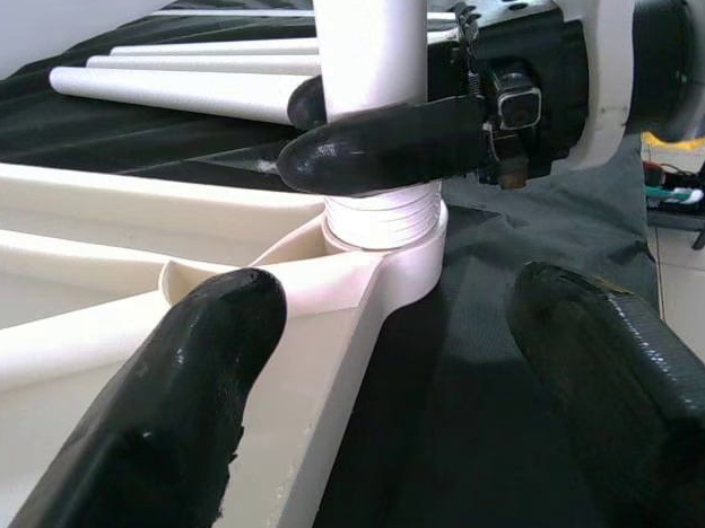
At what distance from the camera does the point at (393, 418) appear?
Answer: Approximately 20.2 centimetres
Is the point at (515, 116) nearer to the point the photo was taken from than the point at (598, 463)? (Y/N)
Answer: N
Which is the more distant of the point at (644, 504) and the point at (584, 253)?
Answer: The point at (584, 253)
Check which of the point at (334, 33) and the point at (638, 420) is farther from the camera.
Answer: The point at (334, 33)
